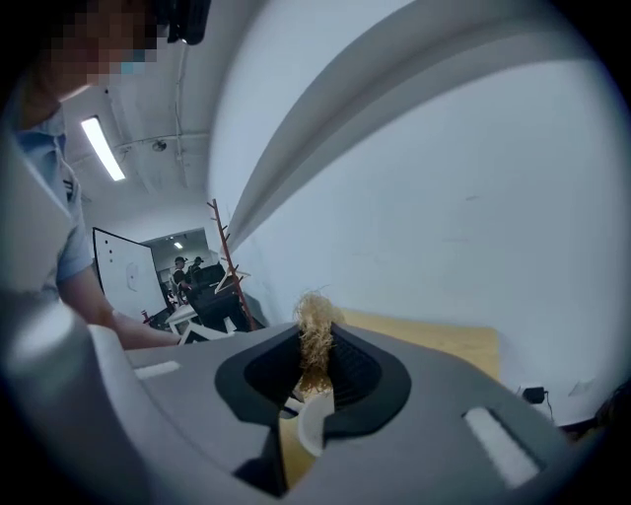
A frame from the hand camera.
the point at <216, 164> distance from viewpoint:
128.5 cm
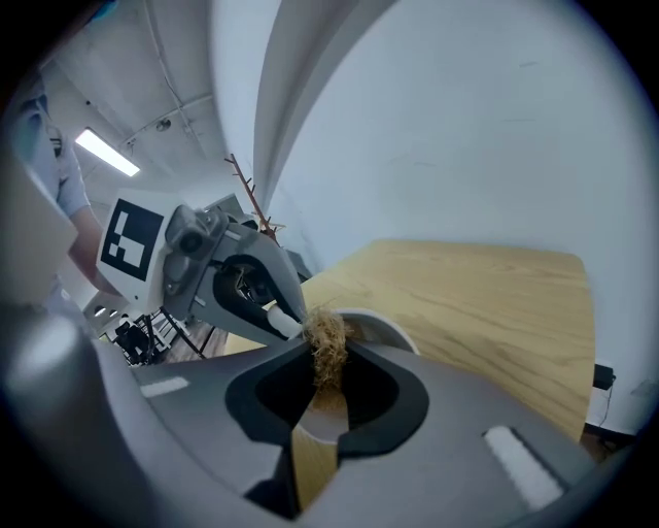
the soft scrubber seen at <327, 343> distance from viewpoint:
8.9 cm
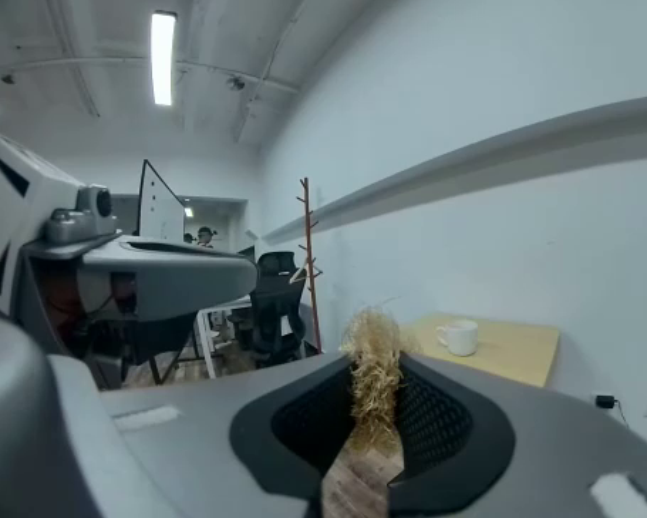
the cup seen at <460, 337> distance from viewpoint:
51.4 cm
